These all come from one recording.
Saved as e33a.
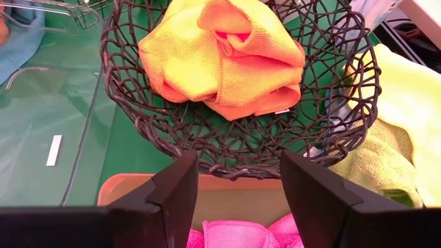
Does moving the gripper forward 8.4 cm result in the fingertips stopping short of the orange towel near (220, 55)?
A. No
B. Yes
B
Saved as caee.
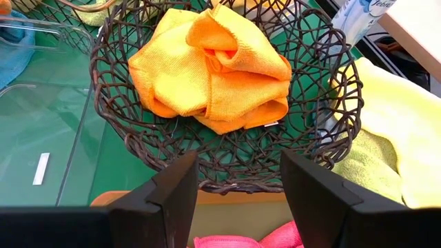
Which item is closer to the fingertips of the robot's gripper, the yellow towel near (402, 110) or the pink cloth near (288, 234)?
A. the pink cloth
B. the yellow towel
A
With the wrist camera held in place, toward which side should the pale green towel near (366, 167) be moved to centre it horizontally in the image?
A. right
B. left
B
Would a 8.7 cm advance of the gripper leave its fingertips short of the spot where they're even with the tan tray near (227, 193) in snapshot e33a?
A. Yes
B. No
A
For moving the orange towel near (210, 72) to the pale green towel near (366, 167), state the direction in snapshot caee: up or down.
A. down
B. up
A
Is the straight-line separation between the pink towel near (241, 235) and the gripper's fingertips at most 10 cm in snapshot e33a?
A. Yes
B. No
B
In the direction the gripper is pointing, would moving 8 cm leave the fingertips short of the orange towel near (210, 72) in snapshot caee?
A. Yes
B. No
A
